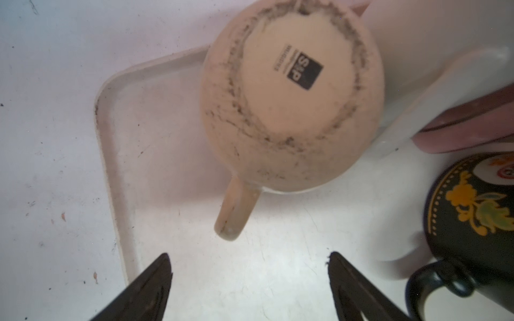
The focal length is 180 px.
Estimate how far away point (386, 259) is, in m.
0.15
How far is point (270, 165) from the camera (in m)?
0.08
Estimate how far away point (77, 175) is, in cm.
17.4
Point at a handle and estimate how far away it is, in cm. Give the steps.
Location: (236, 211)
Endpoints: (222, 203), (249, 217)
Size in pixels = √((249 − 222)² + (217 − 203)²) = 30 px
Actual size ≈ 1.7 cm
Distance from the camera = focal length × actual size / size in pixels = 180 × 1.7 / 30 = 10.2 cm
